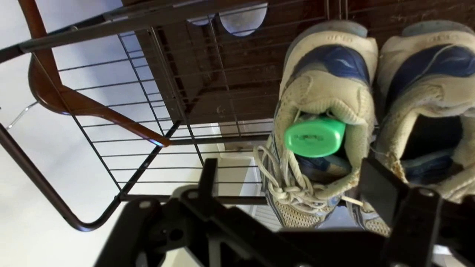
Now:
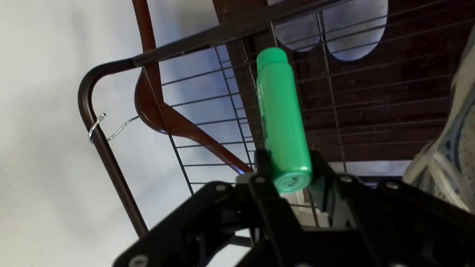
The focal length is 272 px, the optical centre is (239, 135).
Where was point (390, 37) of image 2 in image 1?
[272, 16]
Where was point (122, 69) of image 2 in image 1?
[11, 57]
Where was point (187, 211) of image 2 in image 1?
on the gripper
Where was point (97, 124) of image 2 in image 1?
out of view
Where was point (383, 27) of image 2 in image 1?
[265, 8]
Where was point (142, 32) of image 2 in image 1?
[25, 10]
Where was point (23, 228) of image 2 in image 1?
out of view
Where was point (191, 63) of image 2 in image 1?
hidden
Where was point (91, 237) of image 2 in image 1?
[3, 214]
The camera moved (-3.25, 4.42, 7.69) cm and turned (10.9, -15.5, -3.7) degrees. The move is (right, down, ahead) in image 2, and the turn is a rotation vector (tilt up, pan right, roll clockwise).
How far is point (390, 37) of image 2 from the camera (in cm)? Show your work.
In image 1: (272, 16)
Lens distortion: small
Without the rotation = (272, 16) rotated by (-10.9, 15.5, 3.7) degrees = (353, 72)
Shift in x = 353 − 390 = -37 px
Pixels from centre = 353 − 239 = 114 px
Depth = (focal length × move right − pixels from centre × move ahead) ÷ shift = (272 × (-3.25) − 114 × 7.69) ÷ (-37) = (-884 − 876.66) ÷ (-37) = -1760.66 ÷ (-37) = 47.6 cm
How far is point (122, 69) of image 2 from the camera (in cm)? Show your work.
In image 1: (11, 57)
Lens distortion: small
Without the rotation = (11, 57) rotated by (-10.9, 15.5, 3.7) degrees = (123, 109)
Shift in y = 109 − 69 = 40 px
Pixels from centre = 109 − 135 = -26 px
Depth = (focal length × move down − pixels from centre × move ahead) ÷ shift = (272 × 4.42 − (-26) × 7.69) ÷ 40 = (1202.24 − (-199.94)) ÷ 40 = 1402.18 ÷ 40 = 35.1 cm
